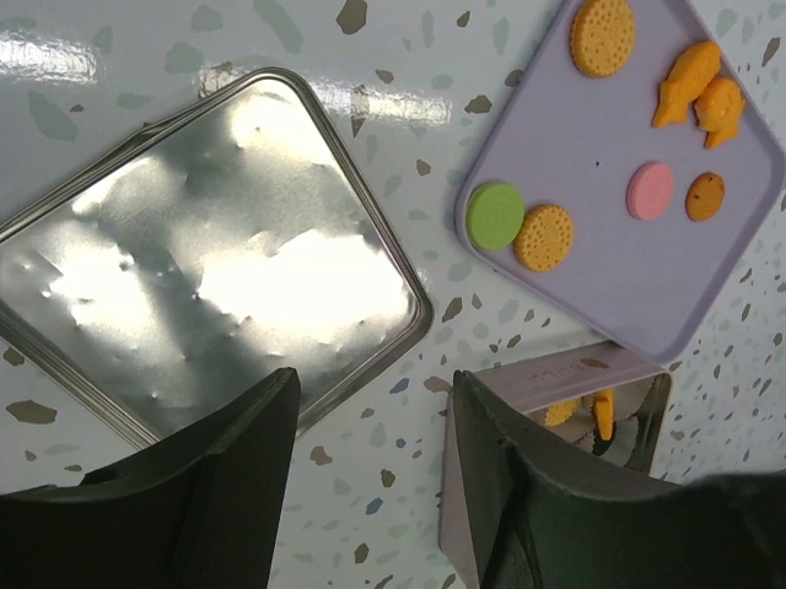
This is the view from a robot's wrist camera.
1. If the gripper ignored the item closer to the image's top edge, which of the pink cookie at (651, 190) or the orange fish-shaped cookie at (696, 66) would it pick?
the pink cookie
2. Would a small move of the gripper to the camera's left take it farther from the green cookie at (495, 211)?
yes
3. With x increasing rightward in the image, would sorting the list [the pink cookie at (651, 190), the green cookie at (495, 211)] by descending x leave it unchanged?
yes
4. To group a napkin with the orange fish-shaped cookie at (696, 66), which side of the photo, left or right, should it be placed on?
right
